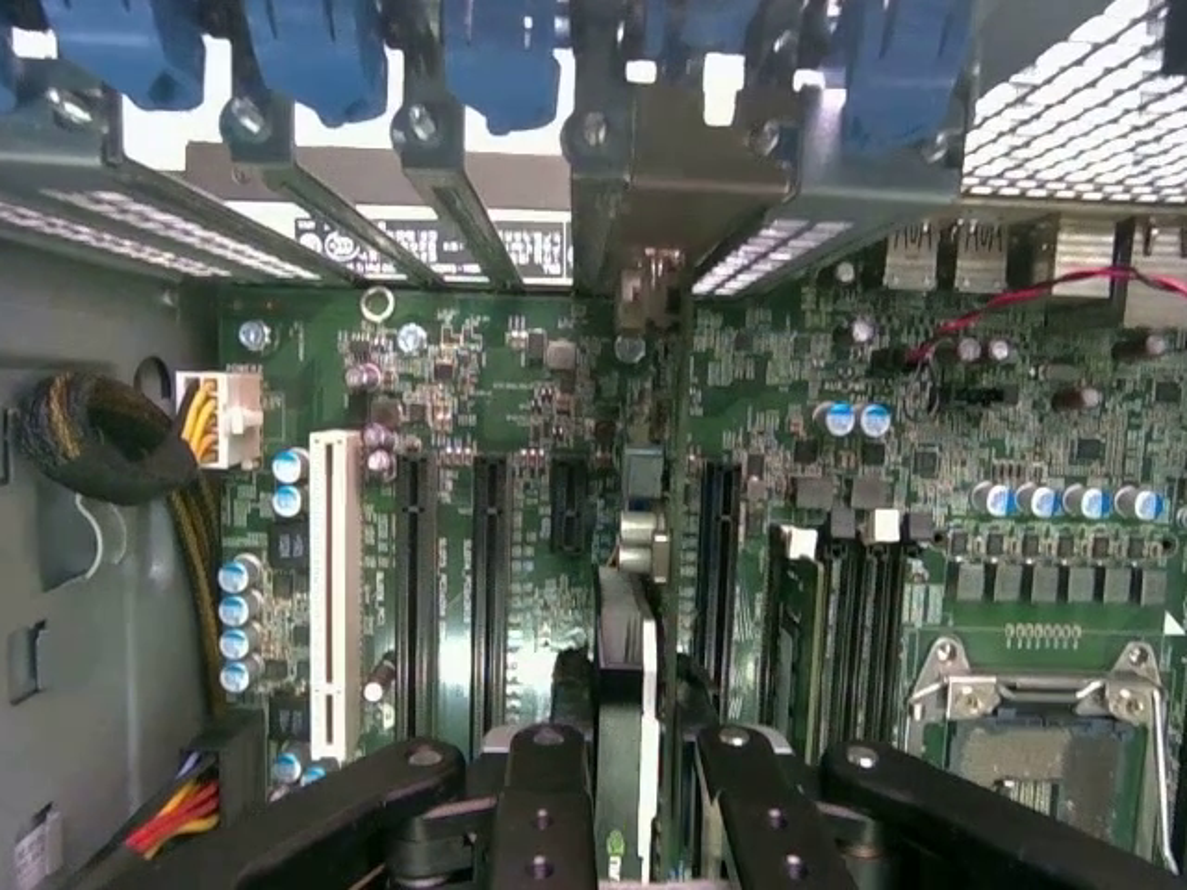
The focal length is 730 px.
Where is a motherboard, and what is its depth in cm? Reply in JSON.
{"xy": [485, 371], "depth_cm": 19.7}
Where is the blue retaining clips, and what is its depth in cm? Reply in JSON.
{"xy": [503, 56], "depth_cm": 7.4}
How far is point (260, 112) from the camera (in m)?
0.085
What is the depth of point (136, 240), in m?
0.134
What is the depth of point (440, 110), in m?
0.085
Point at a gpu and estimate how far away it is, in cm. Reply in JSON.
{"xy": [625, 744], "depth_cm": 12.8}
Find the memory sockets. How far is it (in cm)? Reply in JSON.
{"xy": [844, 633], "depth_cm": 20.4}
